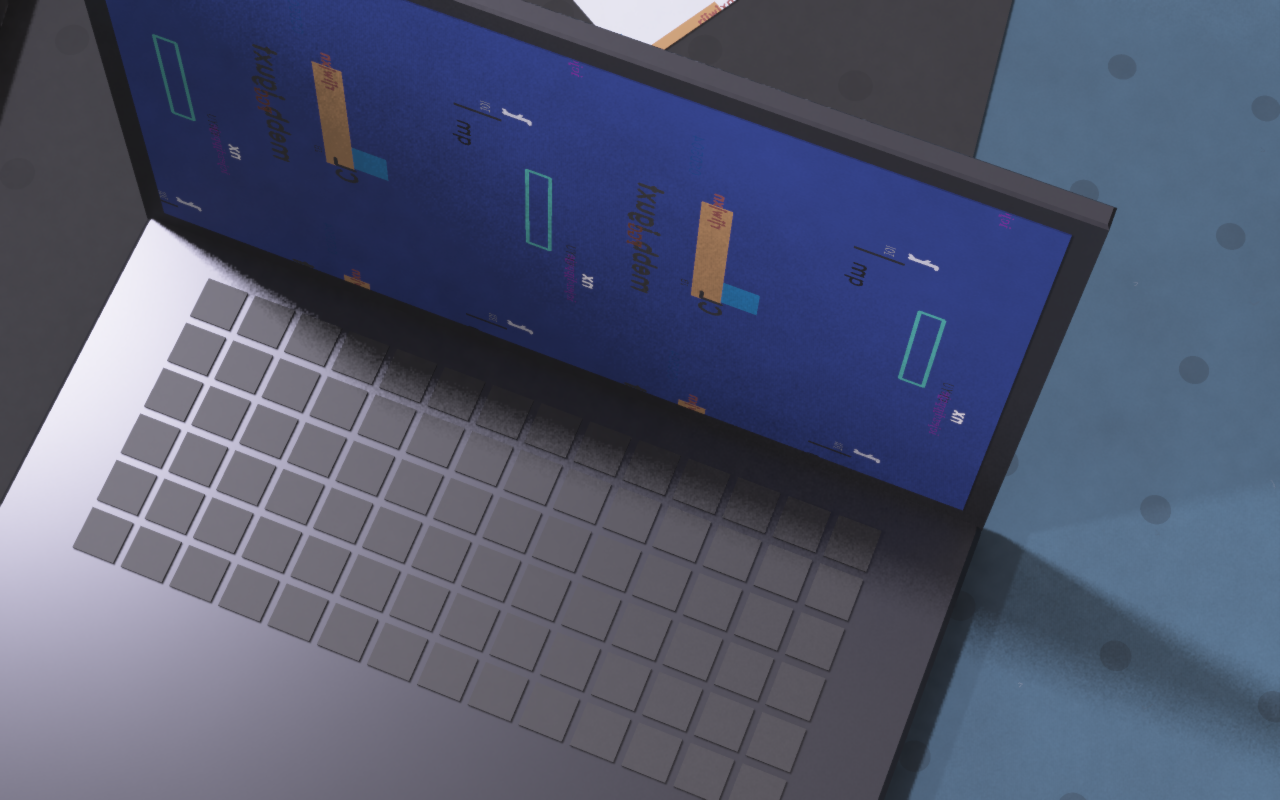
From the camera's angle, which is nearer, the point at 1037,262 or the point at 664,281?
the point at 1037,262

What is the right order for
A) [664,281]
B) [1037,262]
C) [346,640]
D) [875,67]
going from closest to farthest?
[1037,262] < [664,281] < [346,640] < [875,67]

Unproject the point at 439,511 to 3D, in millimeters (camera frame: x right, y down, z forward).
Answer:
(-71, 39, 801)

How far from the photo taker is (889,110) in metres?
0.868

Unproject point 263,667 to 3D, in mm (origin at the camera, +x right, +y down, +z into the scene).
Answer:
(-130, 93, 783)

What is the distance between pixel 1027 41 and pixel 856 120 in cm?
27.0

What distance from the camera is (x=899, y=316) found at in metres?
0.699

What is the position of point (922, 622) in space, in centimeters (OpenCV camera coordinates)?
(9.8, 7.7, 78.6)

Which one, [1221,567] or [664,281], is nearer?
[664,281]

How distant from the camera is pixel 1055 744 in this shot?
0.785 meters

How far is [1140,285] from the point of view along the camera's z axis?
0.844 metres

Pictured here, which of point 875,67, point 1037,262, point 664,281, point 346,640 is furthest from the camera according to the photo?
point 875,67

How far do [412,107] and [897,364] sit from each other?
0.570 feet

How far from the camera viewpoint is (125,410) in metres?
0.817

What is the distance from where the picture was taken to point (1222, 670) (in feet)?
2.602

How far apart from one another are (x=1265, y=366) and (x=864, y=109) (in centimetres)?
17.9

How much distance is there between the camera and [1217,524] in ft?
2.663

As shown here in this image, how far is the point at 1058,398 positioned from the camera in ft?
2.720

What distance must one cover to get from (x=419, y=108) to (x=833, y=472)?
0.207 m

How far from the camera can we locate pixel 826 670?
2.561ft

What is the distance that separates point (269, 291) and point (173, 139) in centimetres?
7.5

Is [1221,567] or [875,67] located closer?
[1221,567]

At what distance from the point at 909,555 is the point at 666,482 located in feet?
0.293
